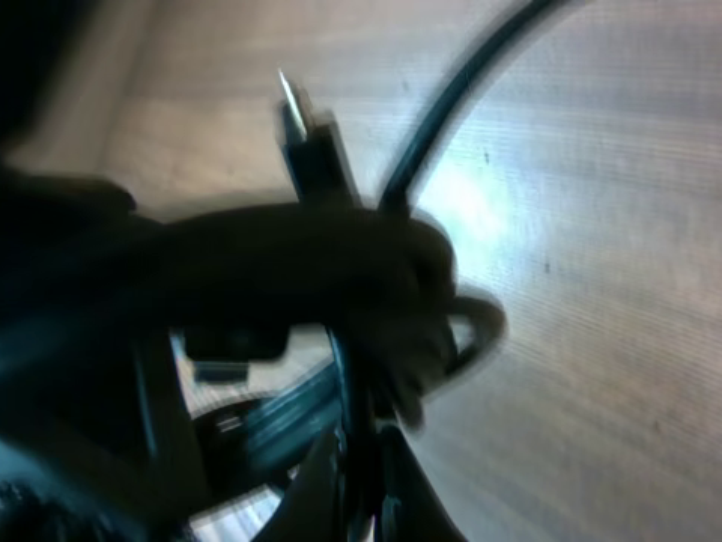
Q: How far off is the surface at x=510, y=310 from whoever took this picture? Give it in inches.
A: 11.6 inches
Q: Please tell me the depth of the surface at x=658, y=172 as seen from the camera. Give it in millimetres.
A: 258 millimetres
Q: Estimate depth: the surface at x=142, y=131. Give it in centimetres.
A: 69.2 centimetres
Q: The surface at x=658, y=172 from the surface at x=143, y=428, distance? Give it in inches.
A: 10.6 inches
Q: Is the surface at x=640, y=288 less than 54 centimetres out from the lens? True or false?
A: true
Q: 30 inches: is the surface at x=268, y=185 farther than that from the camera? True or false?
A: false
